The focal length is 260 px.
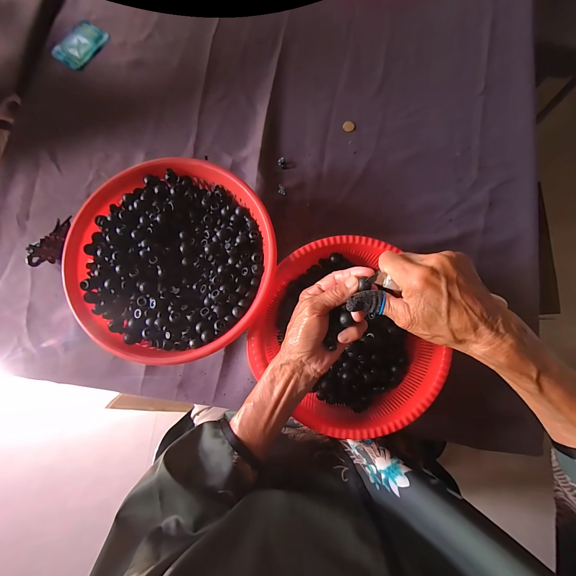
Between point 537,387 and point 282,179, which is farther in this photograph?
point 282,179

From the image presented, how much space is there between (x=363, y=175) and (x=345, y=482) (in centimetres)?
43.9

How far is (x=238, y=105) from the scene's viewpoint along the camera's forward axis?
47.0 centimetres

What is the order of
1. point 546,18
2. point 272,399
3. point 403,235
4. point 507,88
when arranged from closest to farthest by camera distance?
point 272,399 < point 403,235 < point 507,88 < point 546,18

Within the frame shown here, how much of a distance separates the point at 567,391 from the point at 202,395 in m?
0.399

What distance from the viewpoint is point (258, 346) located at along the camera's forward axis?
0.314 m

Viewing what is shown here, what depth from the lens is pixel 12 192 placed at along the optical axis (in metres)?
0.431

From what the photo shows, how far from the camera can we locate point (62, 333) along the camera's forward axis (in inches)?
15.86

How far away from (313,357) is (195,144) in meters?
0.417

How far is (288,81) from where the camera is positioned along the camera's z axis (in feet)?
1.555

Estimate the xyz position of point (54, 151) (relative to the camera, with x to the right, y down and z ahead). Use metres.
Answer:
(-0.400, -0.234, 0.451)

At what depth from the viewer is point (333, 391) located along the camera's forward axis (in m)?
0.351

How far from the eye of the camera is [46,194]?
437mm

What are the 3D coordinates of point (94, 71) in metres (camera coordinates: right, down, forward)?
(-0.351, -0.392, 0.476)

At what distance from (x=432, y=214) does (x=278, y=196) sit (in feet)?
0.842

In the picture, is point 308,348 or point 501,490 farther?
point 501,490

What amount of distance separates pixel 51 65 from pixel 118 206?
36.6 cm

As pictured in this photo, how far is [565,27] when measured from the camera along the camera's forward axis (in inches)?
31.35

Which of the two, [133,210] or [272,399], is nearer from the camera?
[272,399]

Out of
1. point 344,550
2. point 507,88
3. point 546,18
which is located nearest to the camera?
point 344,550

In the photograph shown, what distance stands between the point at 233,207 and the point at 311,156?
185mm

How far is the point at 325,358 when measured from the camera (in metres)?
0.270

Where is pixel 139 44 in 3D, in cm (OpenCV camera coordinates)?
(-27.6, -45.2, 48.9)
